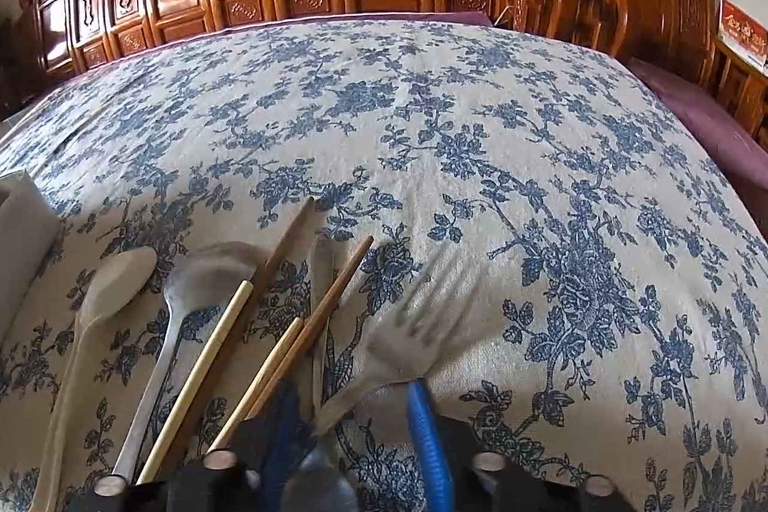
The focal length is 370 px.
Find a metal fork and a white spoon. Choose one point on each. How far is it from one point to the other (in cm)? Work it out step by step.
Metal fork: pixel (404, 345), depth ≈ 14.2 cm
White spoon: pixel (122, 274), depth ≈ 16.0 cm
Difference across the image ≈ 13.8 cm
Depth difference = 16.0 - 14.2 = 1.8 cm
Total distance = sqrt(difference across the image^2 + depth difference^2) = sqrt(13.8^2 + 1.8^2) = 13.9 cm
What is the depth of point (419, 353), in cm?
13.9
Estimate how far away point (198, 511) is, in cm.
6.1
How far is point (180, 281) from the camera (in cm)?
16.5
